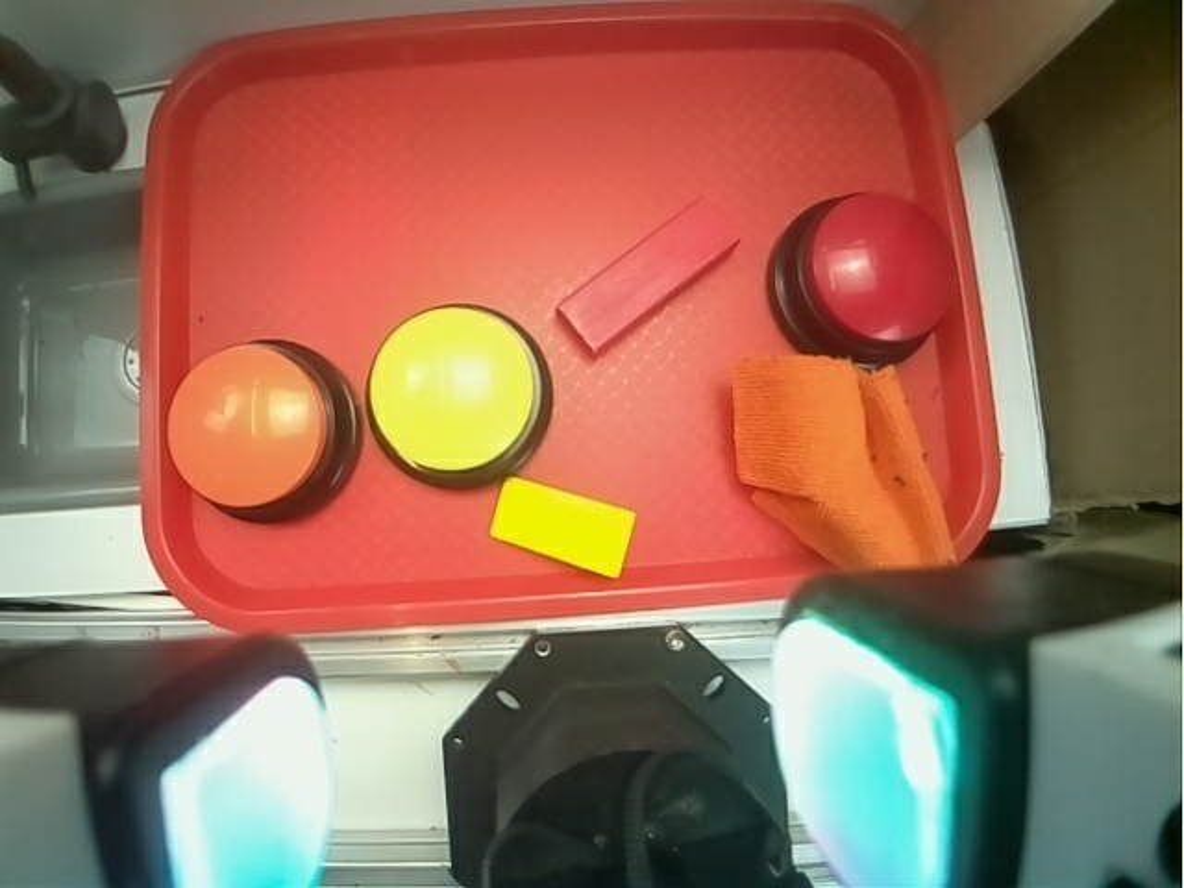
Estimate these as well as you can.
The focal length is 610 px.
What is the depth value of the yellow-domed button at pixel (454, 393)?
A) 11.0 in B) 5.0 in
A) 11.0 in

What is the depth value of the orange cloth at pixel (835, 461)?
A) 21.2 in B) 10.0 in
B) 10.0 in

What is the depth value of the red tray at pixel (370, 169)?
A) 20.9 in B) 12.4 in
B) 12.4 in

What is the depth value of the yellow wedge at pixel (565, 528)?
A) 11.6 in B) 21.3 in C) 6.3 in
A) 11.6 in

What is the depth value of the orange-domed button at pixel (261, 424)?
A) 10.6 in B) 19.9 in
A) 10.6 in

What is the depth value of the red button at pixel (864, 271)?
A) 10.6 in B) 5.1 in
A) 10.6 in

